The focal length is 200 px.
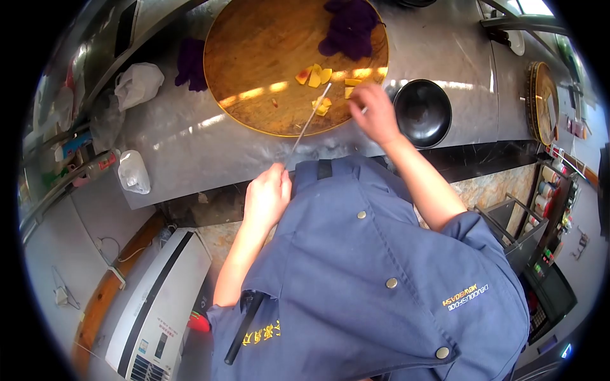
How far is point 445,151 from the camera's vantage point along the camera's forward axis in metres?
1.41

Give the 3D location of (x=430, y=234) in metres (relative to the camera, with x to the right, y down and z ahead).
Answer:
(0.142, 0.052, 0.212)

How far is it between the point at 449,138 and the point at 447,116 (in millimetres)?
105

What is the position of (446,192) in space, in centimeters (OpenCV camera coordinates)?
(25.2, -0.1, 32.2)

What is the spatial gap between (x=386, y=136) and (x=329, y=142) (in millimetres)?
236

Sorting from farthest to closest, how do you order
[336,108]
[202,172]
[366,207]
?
1. [202,172]
2. [336,108]
3. [366,207]

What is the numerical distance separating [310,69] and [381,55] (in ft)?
0.60

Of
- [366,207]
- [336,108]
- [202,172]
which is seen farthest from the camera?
[202,172]

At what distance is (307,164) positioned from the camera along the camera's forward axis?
19.25 inches

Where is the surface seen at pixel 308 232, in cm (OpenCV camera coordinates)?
(-1.3, 5.9, 29.4)

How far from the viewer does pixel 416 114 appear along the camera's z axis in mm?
508

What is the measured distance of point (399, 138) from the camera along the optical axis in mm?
367

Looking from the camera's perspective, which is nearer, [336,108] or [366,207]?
[366,207]

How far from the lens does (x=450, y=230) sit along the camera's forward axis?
0.903 ft

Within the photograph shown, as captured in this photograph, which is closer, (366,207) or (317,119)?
(366,207)

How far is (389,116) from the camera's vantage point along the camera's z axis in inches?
13.77

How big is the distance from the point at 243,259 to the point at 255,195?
0.12 metres

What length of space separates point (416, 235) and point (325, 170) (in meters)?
0.26

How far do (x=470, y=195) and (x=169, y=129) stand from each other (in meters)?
2.48

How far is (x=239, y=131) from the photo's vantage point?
21.02 inches

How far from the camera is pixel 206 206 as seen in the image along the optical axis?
5.387 ft

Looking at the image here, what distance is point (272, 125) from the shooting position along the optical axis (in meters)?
0.46

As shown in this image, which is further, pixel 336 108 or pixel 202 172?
pixel 202 172
